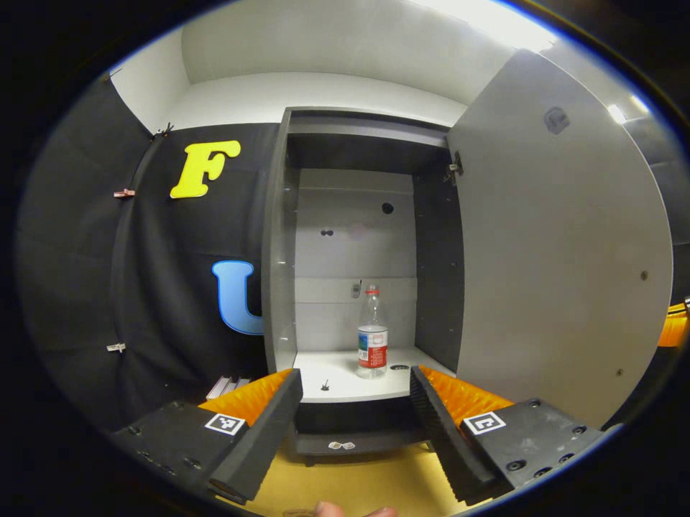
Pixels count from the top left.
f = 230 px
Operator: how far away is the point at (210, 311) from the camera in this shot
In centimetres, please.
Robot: Maybe 72.7 cm.
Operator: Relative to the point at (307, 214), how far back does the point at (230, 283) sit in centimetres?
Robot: 10.2 cm more distance.
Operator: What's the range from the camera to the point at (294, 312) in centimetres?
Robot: I'd say 58.7 cm.
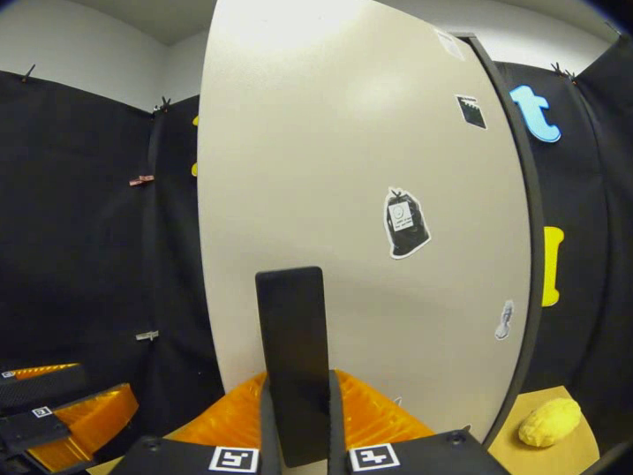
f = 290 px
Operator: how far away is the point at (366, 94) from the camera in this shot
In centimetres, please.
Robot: Maybe 14.9 cm.
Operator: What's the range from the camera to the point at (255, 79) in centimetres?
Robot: I'd say 14.1 cm.
